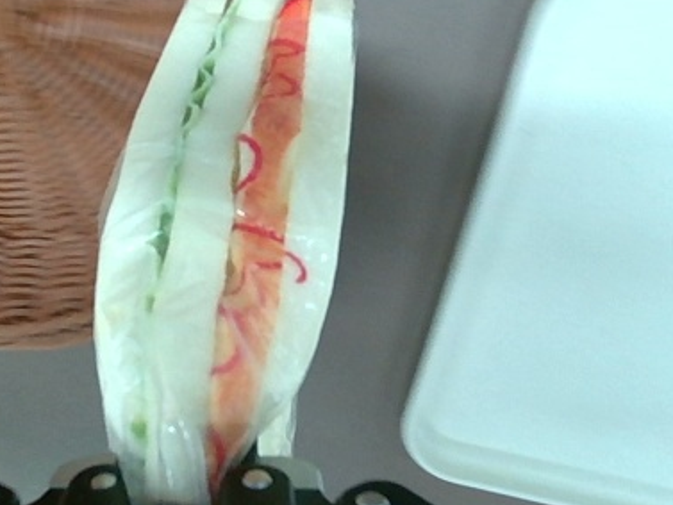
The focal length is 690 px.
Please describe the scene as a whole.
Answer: A sandwich in clear wrapping, with green and orange-red fillings between slices of white bread, is positioned at the jaws of a black gripper. A brown woven basket is on the left and a white tray with rounded corners is on the right. The surface beneath them is grey.
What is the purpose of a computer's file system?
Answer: A file system organises how data is stored on and retrieved from a storage device.
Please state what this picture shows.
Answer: The picture shows a wrapped sandwich at a black gripper, between a brown wicker basket and a white tray.
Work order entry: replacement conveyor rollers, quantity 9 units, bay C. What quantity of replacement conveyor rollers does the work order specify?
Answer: 9 units
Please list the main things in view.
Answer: Wrapped sandwich, wicker basket, white tray, gripper
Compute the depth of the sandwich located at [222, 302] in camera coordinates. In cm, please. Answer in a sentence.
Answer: It's 13.3cm away.
